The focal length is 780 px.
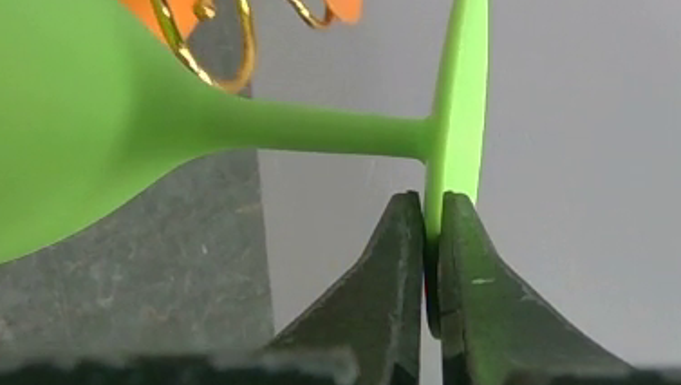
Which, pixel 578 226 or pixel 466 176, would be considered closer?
pixel 466 176

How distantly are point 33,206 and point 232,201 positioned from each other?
795 mm

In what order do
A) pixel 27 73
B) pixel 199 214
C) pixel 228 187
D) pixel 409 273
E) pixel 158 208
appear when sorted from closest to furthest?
pixel 409 273
pixel 27 73
pixel 158 208
pixel 199 214
pixel 228 187

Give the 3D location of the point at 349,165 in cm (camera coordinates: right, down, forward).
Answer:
(1.5, -3.7, 102.6)

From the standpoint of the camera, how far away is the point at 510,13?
38.17 inches

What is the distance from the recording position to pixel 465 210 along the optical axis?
0.125m

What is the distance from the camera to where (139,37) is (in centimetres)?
15.6

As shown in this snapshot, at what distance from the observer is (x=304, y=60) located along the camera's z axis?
1.068 m

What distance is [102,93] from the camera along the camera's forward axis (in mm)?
148

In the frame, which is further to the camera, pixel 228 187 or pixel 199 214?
pixel 228 187

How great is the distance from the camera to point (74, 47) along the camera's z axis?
0.146 meters

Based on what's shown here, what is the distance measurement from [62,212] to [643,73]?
866mm

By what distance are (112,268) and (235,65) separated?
0.370 meters

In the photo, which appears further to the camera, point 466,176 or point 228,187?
point 228,187

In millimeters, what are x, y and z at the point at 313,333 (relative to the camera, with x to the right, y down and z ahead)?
(-2, 14, 82)

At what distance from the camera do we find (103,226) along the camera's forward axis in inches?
28.51

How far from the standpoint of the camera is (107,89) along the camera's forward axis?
14.9cm

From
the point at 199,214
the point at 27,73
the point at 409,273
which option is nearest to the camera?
the point at 409,273

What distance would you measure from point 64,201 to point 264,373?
0.131 meters

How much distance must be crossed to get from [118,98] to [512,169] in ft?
2.754

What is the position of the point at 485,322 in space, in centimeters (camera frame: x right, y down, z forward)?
(1.6, 1.4, 8.4)

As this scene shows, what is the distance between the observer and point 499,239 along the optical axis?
94.7 centimetres
